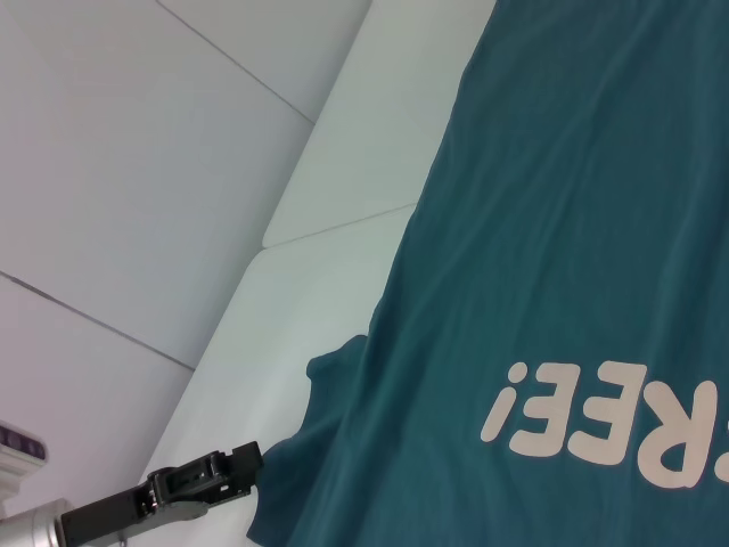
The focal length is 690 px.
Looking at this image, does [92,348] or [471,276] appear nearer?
[471,276]

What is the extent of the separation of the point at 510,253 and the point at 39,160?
0.574 m

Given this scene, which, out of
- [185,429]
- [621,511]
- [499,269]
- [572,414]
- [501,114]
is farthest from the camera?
[185,429]

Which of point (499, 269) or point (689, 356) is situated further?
point (499, 269)

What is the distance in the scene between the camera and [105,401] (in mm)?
813

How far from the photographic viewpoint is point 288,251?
0.801 metres

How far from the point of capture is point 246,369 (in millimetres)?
724

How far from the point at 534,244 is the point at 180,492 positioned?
0.285m

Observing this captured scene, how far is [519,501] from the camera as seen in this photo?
0.359m

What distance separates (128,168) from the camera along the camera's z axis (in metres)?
0.835

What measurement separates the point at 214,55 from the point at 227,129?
0.314 ft

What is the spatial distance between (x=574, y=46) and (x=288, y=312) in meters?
0.368

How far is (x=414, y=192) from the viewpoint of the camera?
631mm

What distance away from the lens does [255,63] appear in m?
0.936

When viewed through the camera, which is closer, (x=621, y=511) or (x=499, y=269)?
(x=621, y=511)

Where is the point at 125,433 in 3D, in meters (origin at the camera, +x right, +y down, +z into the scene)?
(-0.291, 0.186, 0.824)

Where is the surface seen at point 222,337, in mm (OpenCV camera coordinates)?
(-178, 73, 826)

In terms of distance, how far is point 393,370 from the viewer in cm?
49.6

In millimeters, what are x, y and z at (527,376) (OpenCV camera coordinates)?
(90, 58, 399)

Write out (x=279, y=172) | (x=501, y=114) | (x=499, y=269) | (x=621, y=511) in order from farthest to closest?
(x=279, y=172) → (x=501, y=114) → (x=499, y=269) → (x=621, y=511)

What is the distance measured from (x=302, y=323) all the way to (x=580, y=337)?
34.5 cm

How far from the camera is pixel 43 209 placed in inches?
30.82

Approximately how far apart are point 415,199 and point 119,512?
13.59 inches
